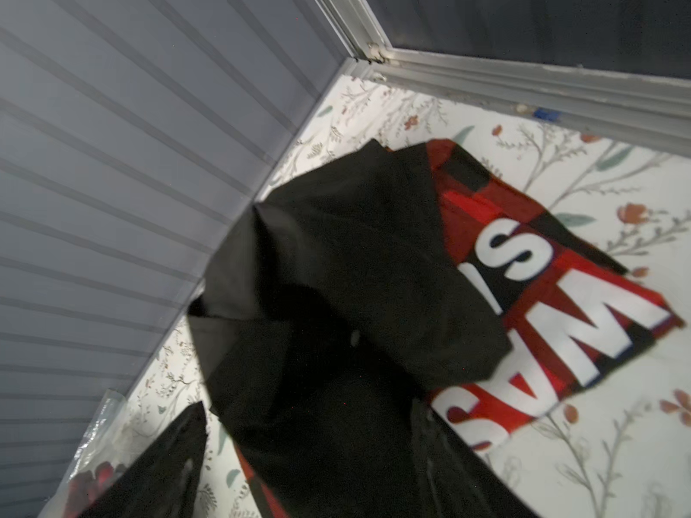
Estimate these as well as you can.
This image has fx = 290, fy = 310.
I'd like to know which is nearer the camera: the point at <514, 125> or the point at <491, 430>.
point at <491, 430>
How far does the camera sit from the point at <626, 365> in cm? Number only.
16.0
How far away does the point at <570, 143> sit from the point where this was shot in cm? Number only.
20.7
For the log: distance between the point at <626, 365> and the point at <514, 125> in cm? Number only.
15.9
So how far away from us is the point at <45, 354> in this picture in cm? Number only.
38.4
